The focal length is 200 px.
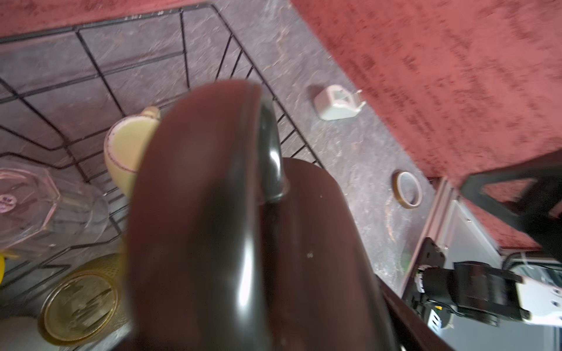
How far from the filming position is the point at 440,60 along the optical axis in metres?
0.456

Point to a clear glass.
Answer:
(46, 200)

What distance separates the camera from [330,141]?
1.494ft

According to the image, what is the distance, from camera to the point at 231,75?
39.5cm

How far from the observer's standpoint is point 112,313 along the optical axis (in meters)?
0.165

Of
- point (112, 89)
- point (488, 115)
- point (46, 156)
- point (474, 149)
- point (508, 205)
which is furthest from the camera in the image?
point (474, 149)

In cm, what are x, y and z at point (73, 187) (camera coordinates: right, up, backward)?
(-19.9, -1.3, -19.0)

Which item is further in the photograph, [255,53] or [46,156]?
[255,53]

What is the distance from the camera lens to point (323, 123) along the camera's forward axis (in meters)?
0.464

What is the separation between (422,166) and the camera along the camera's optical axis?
625 mm

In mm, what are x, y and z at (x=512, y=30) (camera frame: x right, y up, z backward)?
(435, 251, -366)

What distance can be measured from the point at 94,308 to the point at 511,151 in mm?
778

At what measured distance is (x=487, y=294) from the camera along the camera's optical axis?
31.4 cm

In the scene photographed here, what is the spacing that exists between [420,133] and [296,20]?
459mm

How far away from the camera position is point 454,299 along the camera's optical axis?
354mm

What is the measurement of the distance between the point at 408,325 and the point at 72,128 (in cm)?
40.2

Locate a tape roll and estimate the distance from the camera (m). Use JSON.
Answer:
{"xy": [407, 189], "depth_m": 0.515}

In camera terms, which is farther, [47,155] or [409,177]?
[409,177]

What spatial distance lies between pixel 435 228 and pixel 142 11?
0.799 m
